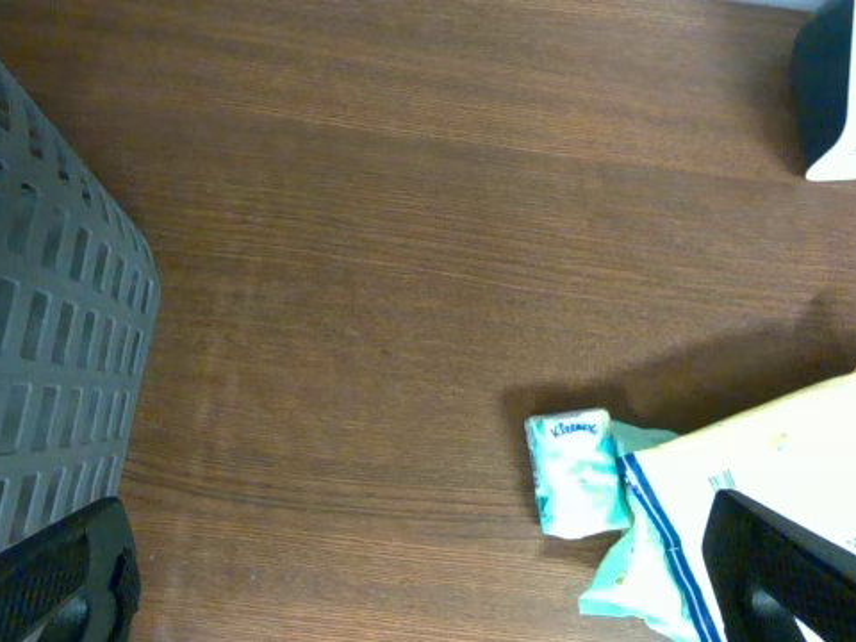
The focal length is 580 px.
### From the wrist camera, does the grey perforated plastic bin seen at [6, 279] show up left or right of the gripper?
Left, as far as I can tell.

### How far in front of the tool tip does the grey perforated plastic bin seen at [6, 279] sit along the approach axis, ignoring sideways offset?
The grey perforated plastic bin seen at [6, 279]: 4.8 inches.

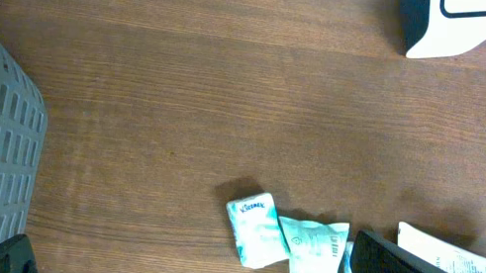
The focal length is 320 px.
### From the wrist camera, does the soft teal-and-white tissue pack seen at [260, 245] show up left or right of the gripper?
Right, as far as I can tell.

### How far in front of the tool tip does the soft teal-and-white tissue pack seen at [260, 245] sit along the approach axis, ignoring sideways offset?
The soft teal-and-white tissue pack seen at [260, 245]: 7.6 inches.

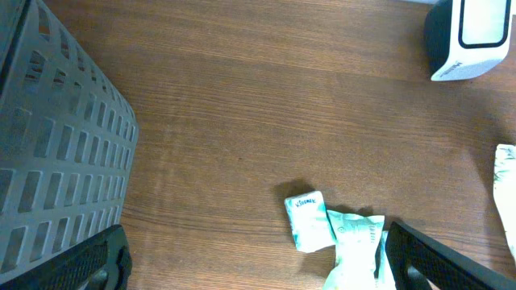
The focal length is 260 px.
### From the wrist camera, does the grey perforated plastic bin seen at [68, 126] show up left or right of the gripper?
Left, as far as I can tell.

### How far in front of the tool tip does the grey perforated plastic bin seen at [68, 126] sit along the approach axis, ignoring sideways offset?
The grey perforated plastic bin seen at [68, 126]: 5.0 inches.

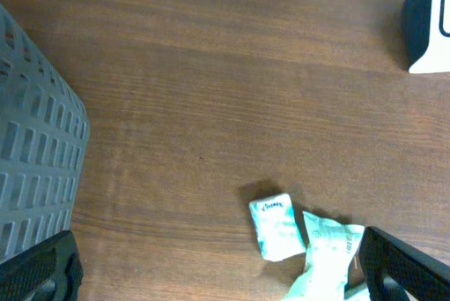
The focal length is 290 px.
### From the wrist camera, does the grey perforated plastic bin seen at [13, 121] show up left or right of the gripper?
Left, as far as I can tell.

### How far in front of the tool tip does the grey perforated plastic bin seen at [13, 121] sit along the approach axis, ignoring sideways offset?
The grey perforated plastic bin seen at [13, 121]: 5.0 inches.

